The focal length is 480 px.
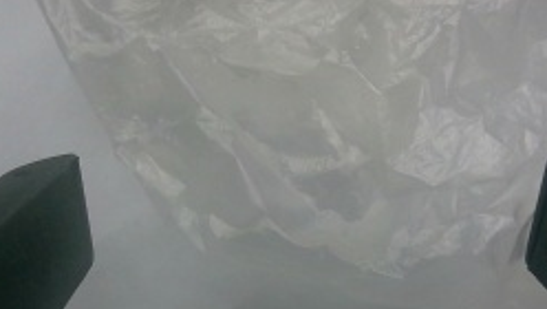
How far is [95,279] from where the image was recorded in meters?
0.131

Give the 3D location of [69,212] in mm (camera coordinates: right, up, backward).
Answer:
(-38, -11, -88)

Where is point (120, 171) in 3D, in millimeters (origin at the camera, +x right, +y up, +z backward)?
(-50, -6, -157)

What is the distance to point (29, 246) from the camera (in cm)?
7.5

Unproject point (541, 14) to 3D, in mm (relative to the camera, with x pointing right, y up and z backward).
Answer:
(101, 52, -183)

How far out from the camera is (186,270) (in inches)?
5.15

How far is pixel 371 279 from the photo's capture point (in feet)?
0.391

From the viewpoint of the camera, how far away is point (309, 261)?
0.117 metres

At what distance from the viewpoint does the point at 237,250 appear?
122mm

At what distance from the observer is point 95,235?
0.141 meters

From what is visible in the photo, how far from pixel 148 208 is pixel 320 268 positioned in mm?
56

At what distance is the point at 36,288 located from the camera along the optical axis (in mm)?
77

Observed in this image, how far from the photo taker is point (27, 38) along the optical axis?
0.211 meters
